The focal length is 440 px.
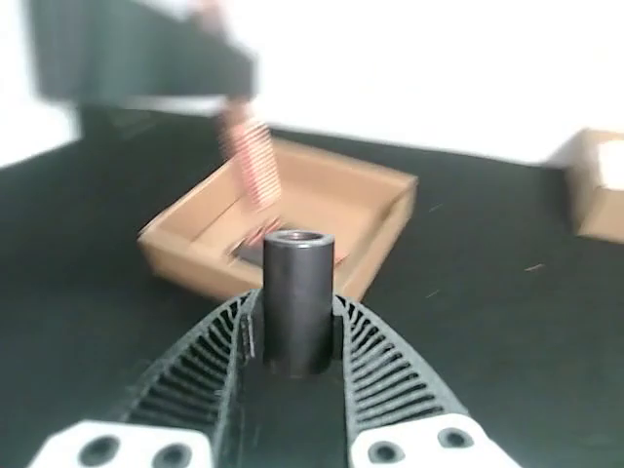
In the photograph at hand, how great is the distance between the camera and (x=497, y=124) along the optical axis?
476 millimetres

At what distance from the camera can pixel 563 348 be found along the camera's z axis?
0.987ft

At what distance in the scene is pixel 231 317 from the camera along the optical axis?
118mm

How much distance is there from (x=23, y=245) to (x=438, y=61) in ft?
1.410

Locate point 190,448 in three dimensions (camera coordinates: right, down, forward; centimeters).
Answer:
(-2.2, 3.5, 7.2)

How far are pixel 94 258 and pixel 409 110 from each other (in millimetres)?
355

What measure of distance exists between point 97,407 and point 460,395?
0.224 m

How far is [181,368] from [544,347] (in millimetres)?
278

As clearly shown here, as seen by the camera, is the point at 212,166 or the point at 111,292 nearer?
the point at 111,292

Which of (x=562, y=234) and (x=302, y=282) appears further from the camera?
(x=562, y=234)

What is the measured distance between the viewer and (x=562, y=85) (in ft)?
1.421

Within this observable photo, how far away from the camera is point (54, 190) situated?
446 millimetres

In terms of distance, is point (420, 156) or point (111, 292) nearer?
point (111, 292)

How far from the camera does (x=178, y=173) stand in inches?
18.48

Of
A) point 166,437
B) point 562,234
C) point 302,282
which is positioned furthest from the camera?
point 562,234

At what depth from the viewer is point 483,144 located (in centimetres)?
49.6

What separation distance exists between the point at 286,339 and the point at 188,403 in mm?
36

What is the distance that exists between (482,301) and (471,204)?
0.125 metres

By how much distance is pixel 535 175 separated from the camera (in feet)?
1.524

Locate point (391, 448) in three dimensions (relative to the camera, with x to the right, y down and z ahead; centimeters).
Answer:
(1.2, 3.6, 7.5)

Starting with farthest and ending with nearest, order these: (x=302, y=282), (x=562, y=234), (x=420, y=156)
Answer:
(x=420, y=156) → (x=562, y=234) → (x=302, y=282)

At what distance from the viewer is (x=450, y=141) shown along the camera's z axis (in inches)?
19.87

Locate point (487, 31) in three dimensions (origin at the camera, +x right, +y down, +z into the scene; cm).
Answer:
(15.9, -19.5, 42.4)
